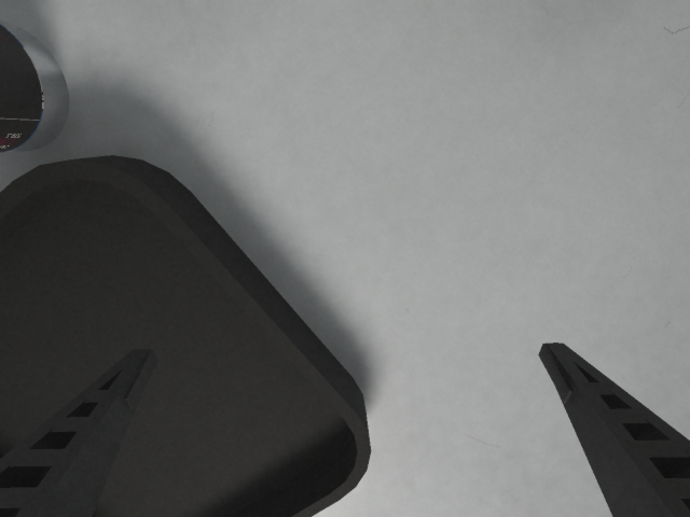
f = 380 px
the tray seen at (214,361) z distance from camera: 0.194 m
lens-to-point at (11,218) distance: 0.151 m
depth of the point at (281,12): 0.150 m
d_depth(the point at (459,205), the point at (332,37)): 0.024 m
camera-to-point at (443,234) distance: 0.181 m
the point at (403,198) depth value: 0.175 m
range to the point at (320,127): 0.164 m
